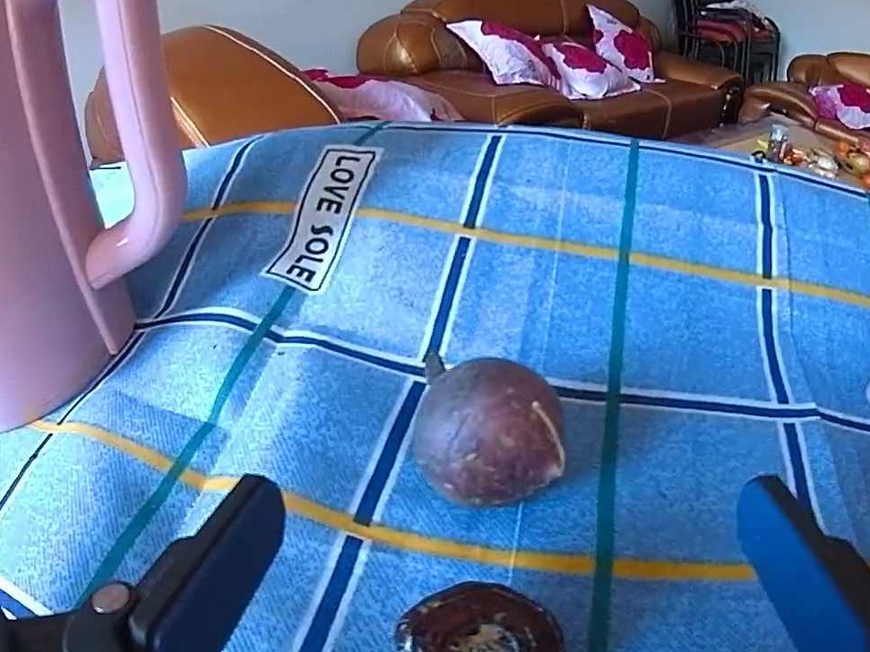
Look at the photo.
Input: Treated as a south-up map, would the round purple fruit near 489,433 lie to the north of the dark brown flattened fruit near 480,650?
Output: no
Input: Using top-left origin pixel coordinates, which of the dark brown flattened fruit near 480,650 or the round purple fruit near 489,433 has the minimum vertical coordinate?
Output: the round purple fruit
